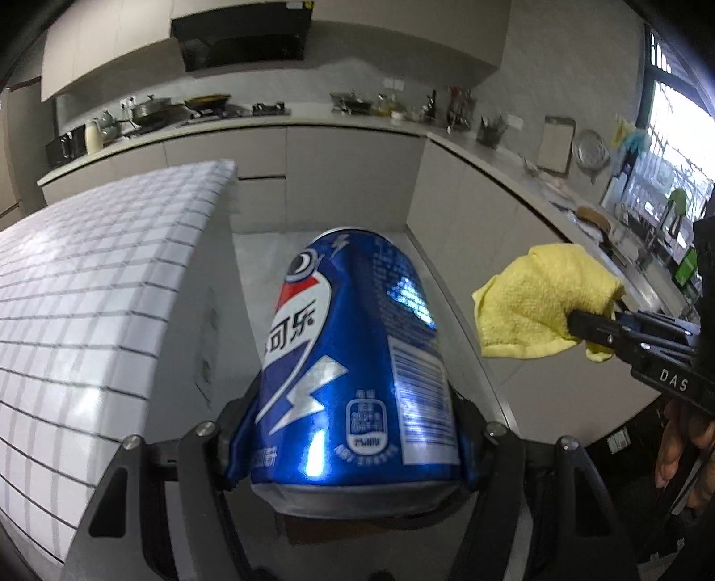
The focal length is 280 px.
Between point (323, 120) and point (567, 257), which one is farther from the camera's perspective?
point (323, 120)

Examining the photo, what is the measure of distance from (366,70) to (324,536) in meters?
2.408

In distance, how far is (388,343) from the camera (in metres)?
0.077

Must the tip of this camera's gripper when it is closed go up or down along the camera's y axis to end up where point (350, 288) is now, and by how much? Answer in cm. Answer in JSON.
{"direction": "up", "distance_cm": 4.0}

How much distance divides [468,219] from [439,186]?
34.1 centimetres

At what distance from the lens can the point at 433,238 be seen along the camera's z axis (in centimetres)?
157.0

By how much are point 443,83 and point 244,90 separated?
1513 mm

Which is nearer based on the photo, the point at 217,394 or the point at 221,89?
the point at 217,394

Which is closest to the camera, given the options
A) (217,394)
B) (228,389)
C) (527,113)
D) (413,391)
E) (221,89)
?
(413,391)

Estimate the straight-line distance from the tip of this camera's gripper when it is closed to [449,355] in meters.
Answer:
1.249

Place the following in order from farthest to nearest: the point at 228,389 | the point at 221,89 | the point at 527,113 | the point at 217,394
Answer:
1. the point at 221,89
2. the point at 527,113
3. the point at 228,389
4. the point at 217,394

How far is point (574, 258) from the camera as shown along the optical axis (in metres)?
0.134

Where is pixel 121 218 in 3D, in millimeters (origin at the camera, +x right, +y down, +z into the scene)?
(-352, -135, 298)

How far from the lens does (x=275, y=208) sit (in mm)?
1670

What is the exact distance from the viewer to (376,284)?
3.61 inches

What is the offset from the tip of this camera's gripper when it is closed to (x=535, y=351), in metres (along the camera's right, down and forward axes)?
(0.128, -0.003, 0.023)

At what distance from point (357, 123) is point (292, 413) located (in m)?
1.665

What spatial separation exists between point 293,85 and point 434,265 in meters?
1.618

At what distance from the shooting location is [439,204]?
145.8 cm

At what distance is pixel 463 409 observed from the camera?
0.082m

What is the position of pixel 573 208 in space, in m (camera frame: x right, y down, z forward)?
(0.989, -0.426, 0.845)

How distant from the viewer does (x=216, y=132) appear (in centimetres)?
119.7

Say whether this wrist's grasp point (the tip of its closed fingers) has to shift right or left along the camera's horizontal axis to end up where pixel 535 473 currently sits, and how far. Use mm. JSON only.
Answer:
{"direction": "right", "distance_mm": 58}

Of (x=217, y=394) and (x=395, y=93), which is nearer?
(x=217, y=394)

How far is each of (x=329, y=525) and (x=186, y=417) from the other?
38.6cm

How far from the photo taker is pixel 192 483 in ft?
0.161

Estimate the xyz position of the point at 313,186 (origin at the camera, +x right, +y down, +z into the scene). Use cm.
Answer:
(-21.9, -74.8, 159.6)
